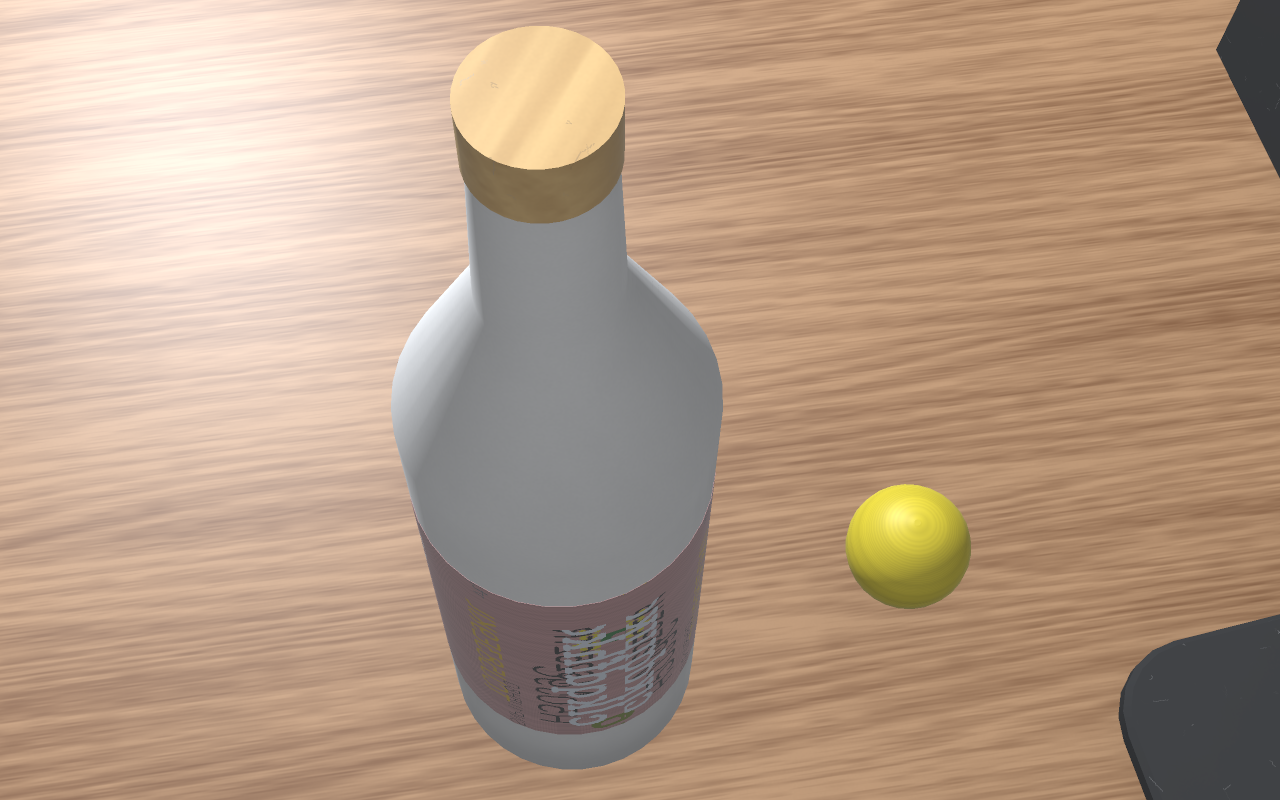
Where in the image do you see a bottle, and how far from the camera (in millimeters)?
[558,422], 366 millimeters

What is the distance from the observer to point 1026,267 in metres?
0.640

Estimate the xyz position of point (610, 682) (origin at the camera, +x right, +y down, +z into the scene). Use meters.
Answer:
(-0.008, 0.077, 0.482)

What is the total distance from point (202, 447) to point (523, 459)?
0.262m

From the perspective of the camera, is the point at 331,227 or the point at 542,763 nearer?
the point at 542,763

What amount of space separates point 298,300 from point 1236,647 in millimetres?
337

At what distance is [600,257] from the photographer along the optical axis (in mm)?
331

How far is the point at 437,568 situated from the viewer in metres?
0.443

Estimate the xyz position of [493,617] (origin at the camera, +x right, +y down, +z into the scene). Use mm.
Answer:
(-36, 54, 440)

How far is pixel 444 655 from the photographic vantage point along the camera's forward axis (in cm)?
57.3

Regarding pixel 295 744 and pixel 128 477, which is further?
pixel 128 477

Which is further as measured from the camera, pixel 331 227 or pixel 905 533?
pixel 331 227

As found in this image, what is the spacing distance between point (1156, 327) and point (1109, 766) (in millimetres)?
161

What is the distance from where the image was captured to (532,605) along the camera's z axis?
423 millimetres

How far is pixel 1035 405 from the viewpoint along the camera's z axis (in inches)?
24.22

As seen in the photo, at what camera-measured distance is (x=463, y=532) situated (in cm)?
39.6

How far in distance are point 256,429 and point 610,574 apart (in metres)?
0.236

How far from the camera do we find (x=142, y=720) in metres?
0.562
